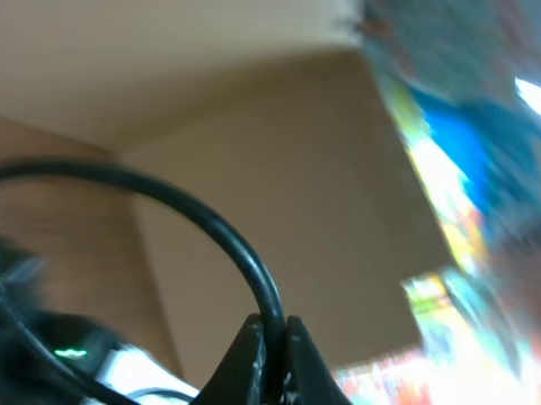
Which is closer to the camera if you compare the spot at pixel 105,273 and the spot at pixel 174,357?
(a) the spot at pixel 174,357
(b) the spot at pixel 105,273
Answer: b
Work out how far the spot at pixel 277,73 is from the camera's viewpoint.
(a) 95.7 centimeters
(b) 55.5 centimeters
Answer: a
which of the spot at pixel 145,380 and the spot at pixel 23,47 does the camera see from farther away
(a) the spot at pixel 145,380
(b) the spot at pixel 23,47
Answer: b
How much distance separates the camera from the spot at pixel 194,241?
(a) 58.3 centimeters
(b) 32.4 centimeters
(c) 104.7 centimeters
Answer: c
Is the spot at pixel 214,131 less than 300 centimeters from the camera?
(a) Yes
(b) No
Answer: a
